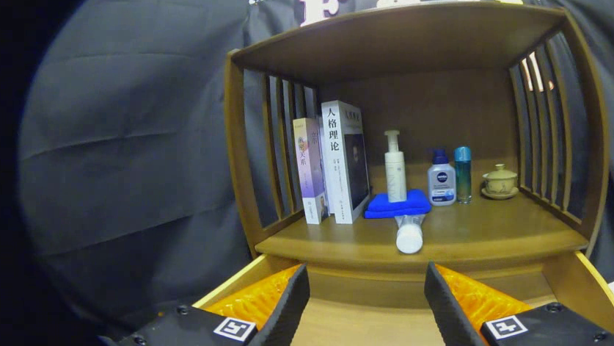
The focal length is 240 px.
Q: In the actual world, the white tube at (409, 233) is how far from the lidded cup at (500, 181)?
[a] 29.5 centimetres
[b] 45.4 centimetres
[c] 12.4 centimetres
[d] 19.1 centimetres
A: a
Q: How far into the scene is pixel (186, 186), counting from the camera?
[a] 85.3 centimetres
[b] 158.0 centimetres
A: a
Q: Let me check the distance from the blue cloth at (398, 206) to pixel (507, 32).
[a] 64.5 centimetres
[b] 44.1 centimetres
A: b
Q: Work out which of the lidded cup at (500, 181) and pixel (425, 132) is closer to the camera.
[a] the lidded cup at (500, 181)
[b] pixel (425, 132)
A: a
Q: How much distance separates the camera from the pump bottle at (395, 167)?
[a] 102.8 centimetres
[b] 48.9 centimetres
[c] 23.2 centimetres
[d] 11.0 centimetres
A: b
